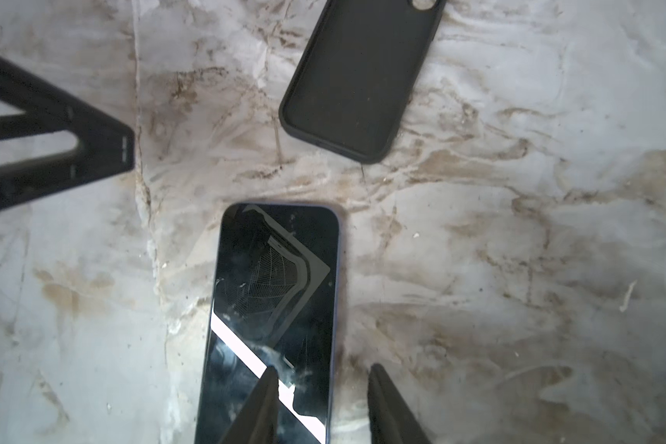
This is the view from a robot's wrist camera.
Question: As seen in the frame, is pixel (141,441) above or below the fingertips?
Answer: below

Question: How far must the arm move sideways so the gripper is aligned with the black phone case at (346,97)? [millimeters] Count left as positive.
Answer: -16

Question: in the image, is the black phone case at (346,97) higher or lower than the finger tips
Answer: higher

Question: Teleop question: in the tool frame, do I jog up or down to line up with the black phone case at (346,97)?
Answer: up

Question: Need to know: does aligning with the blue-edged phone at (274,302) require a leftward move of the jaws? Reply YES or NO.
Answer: YES

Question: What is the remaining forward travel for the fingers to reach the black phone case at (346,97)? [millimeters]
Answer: 125

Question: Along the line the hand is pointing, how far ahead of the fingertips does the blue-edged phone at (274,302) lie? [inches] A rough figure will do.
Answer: 2

